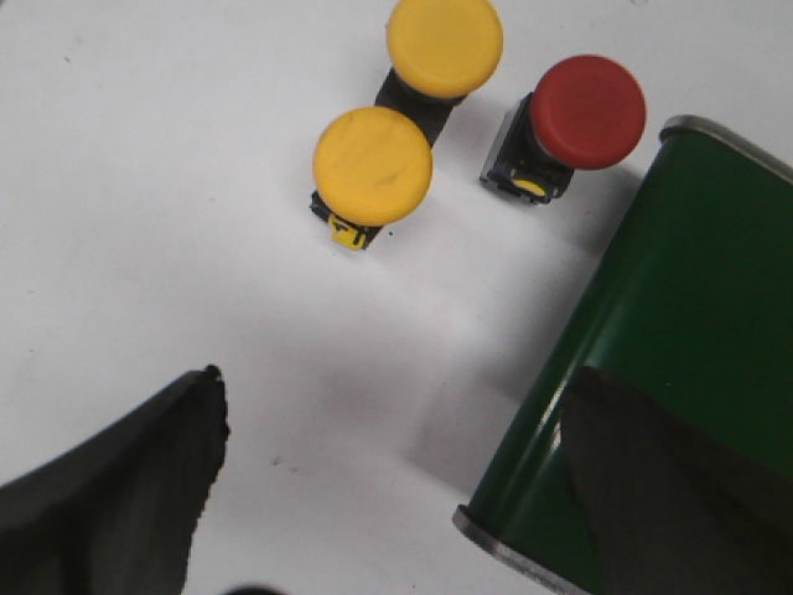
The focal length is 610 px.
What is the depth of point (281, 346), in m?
0.26
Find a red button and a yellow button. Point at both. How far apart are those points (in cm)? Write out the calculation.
Red button: at (587, 112), depth ≈ 19.8 cm
Yellow button: at (373, 155), depth ≈ 19.0 cm
Gap in the image plane ≈ 7.1 cm
Depth gap = 19.8 - 19.0 = 0.8 cm
Distance = √(gap in the image plane² + depth gap²) = √(7.1² + 0.8²) = 7.1 cm
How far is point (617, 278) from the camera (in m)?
0.20
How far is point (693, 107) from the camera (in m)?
0.28
